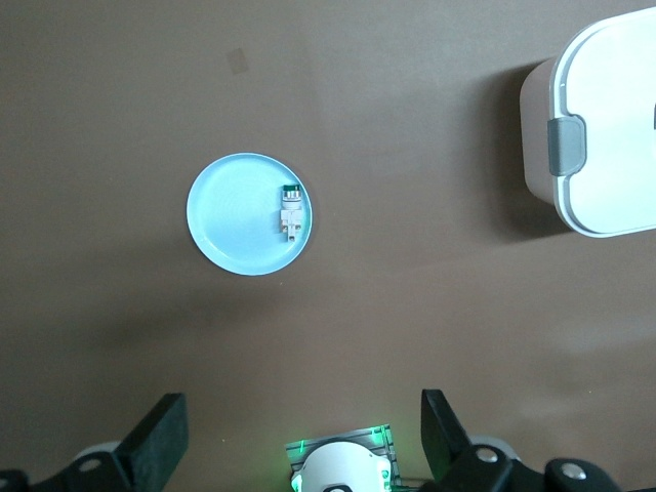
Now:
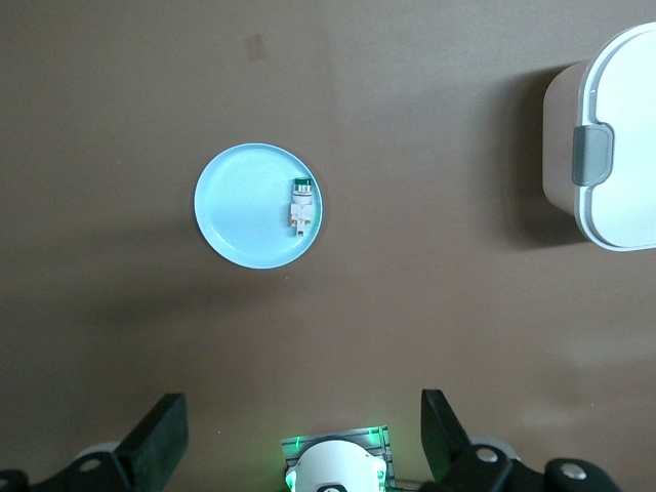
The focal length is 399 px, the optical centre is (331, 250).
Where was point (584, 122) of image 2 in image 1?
[557, 115]
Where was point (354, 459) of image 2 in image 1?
[358, 460]
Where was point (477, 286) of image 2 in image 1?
[468, 281]
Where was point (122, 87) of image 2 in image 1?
[111, 106]
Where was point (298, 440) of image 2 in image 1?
[302, 444]
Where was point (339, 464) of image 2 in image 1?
[344, 466]
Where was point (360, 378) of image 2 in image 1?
[359, 379]
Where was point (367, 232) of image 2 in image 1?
[357, 233]
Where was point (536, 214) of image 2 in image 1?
[521, 207]
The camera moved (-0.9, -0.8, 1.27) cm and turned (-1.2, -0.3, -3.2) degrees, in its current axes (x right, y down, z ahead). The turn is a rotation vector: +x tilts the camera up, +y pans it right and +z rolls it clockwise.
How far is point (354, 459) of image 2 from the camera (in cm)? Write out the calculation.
Match in image 1: (358, 460)
Lens distortion: small
Corrected for the turn = (358, 460) rotated by (1.2, 0.3, 3.2) degrees = (348, 451)
Parallax in y = 451 - 459 = -8 px, too small to triangulate
Depth by eye: about 70.3 cm
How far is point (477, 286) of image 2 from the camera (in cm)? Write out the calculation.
Match in image 1: (468, 281)
Lens distortion: small
Corrected for the turn = (468, 281) rotated by (1.2, 0.3, 3.2) degrees = (468, 280)
Parallax in x = 468 - 477 = -9 px, too small to triangulate
Depth by eye: about 63.1 cm
